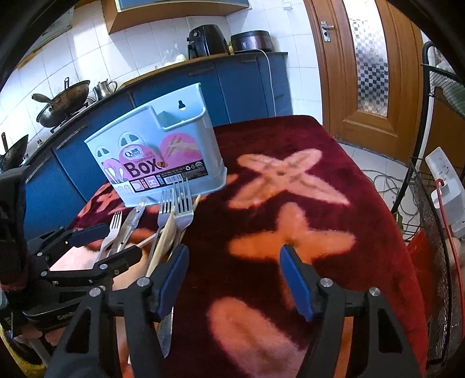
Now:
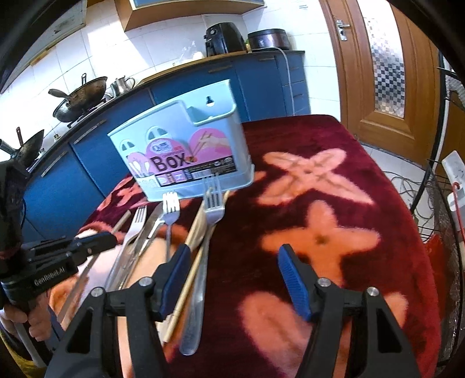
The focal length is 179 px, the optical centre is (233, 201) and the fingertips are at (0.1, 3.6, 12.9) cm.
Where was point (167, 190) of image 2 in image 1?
[140, 196]
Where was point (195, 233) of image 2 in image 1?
[164, 237]
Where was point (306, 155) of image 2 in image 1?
[281, 157]
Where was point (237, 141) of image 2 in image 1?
[207, 145]
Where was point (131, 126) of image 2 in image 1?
[105, 132]
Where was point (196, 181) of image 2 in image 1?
[169, 185]
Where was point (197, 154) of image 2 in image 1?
[167, 159]
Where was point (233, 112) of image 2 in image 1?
[202, 116]
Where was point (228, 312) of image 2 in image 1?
[197, 317]
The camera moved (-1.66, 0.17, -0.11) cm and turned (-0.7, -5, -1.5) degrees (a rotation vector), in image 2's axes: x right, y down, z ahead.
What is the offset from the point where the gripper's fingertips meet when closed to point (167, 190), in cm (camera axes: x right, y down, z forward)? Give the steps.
In image 1: (140, 196)
Lens distortion: too large to triangulate
Depth ~ 26.6 cm
Right of the camera ~ -10.3 cm
Down from the camera ~ -1.7 cm
From the fingertips = (right, down, depth) - fingertips = (-10.3, -1.7, 26.6) - (0.1, 3.6, 12.9) = (-10.4, -5.3, 13.7) cm
If I closed now, would that point be between the fingertips? no
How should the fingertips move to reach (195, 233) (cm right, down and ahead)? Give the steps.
In image 1: (164, 237)
Lens distortion: too large to triangulate
Depth ~ 19.2 cm
Right of the camera = (x - centre x) * depth / focal length = (195 - 233) * 19.2 / 179 = -4.1 cm
Down from the camera = (y - centre y) * depth / focal length = (233 - 201) * 19.2 / 179 = 3.4 cm
From the fingertips = (right, down, depth) - fingertips = (-4.1, 3.4, 19.2) - (0.1, 3.6, 12.9) = (-4.2, -0.2, 6.3) cm
If I closed now, would that point be between the fingertips? no
